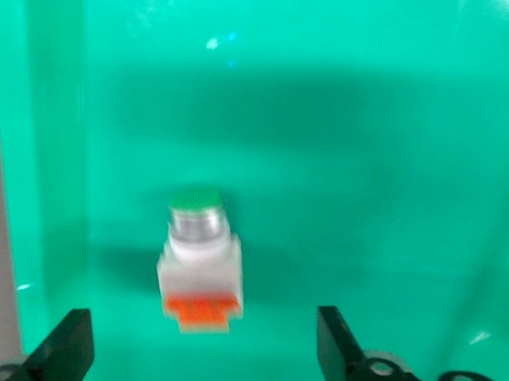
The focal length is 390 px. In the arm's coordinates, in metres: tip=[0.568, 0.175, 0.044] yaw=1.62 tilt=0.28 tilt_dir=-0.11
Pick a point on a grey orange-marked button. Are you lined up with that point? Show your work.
Grey orange-marked button: at (200, 257)
Spot straight below the gripper: (210, 304)
Offset right in the picture: about -0.004 m
Offset up in the picture: about 0.023 m
Picture right, in the arm's axes = (cos(yaw), sin(yaw)) = (cos(1.62), sin(1.62)) = (-0.049, 0.999)
Picture up, in the arm's axes = (-sin(yaw), cos(yaw)) = (-0.999, -0.049)
Move = offset right * picture right + offset up * picture up = -0.004 * (-0.049, 0.999) + 0.023 * (-0.999, -0.049) = (-0.023, -0.005) m
Target = tip + move = (0.568, 0.175) + (-0.023, -0.005) = (0.545, 0.170) m
Distance to move = sqrt((-0.023)^2 + (-0.005)^2) = 0.024 m
Lined up (within 0.02 m)? 0.024 >= 0.02, so no
